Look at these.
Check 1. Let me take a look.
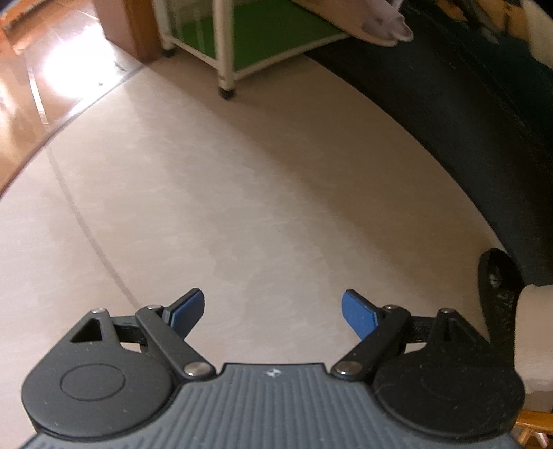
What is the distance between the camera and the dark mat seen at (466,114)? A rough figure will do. 15 inches
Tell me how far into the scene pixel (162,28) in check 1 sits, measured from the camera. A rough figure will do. 11 inches
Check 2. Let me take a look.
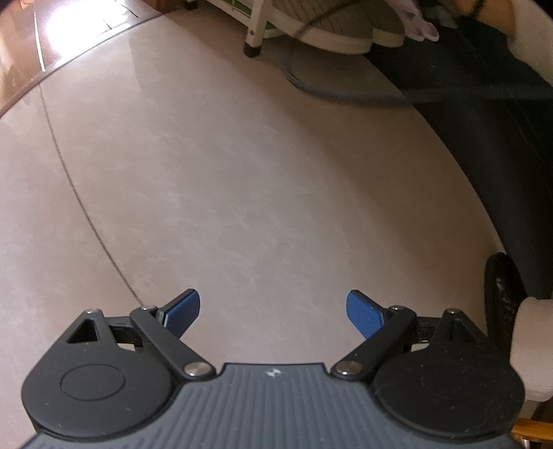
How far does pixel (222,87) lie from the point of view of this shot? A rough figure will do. 10 inches
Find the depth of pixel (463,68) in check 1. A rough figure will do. 18 inches
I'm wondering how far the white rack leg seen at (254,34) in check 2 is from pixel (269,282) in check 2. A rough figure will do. 11 inches
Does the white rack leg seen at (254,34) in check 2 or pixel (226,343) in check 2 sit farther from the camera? The white rack leg seen at (254,34) in check 2
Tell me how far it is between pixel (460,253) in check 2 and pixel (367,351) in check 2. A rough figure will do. 12 inches
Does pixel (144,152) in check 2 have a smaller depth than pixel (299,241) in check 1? Yes
